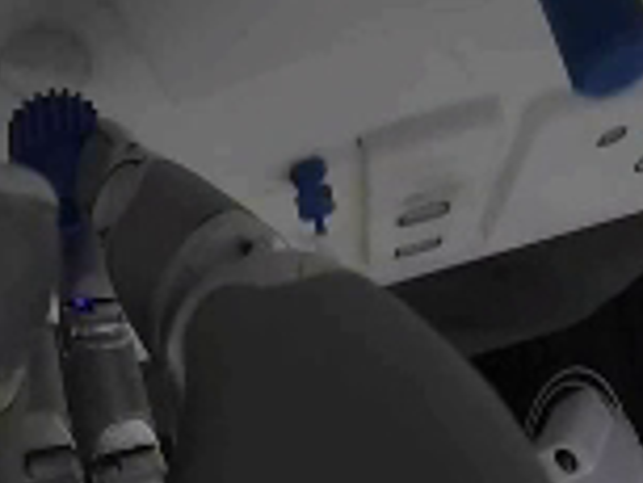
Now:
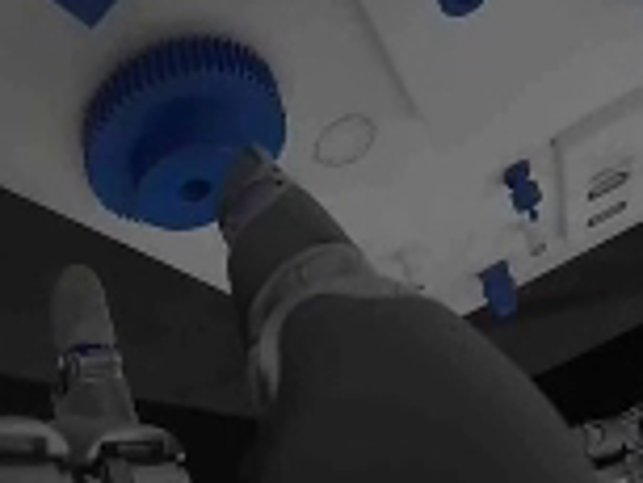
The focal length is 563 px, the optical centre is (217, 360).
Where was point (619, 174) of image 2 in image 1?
[440, 202]
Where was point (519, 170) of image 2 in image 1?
[310, 168]
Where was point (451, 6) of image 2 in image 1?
out of view
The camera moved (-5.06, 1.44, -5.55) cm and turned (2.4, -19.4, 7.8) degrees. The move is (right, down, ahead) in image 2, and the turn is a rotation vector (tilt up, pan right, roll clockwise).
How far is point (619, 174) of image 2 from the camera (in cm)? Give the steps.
In image 1: (440, 202)
Lens distortion: too large to triangulate
Depth by eye ≈ 24.0 cm
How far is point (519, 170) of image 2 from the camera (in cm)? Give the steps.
In image 1: (310, 168)
Lens distortion: too large to triangulate
Depth by eye ≈ 23.1 cm
